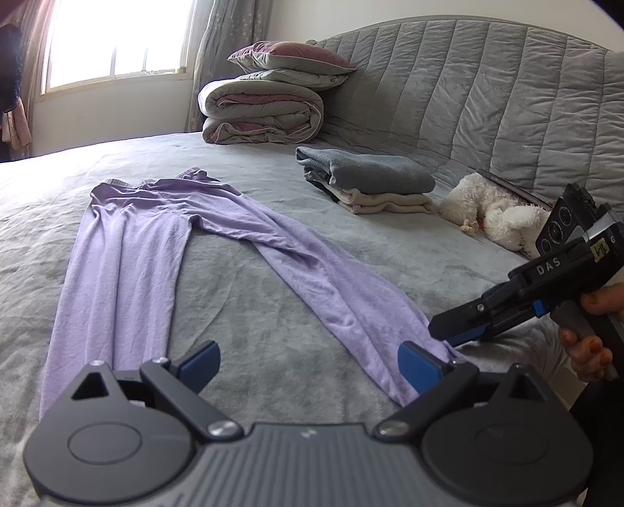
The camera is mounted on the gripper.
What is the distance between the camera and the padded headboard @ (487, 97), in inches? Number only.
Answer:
23.7
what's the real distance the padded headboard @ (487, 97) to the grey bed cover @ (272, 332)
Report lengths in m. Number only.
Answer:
0.862
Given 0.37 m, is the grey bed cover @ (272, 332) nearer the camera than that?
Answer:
yes
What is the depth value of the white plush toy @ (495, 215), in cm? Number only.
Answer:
45.8
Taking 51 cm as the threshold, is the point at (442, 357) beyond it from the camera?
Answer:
no
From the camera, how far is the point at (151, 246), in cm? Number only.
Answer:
28.7
